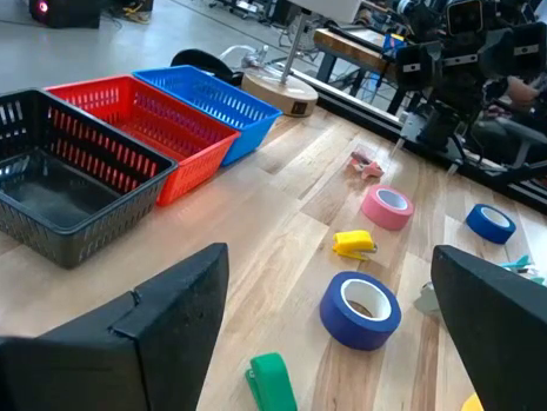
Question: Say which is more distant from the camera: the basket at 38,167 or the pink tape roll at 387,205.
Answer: the pink tape roll

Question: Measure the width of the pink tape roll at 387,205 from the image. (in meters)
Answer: 0.058 meters

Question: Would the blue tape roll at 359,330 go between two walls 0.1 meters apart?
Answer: yes

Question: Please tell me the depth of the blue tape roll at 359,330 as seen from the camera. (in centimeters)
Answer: 28.5 centimeters

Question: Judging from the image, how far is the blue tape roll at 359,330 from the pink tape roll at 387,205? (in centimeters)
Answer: 20.4 centimeters

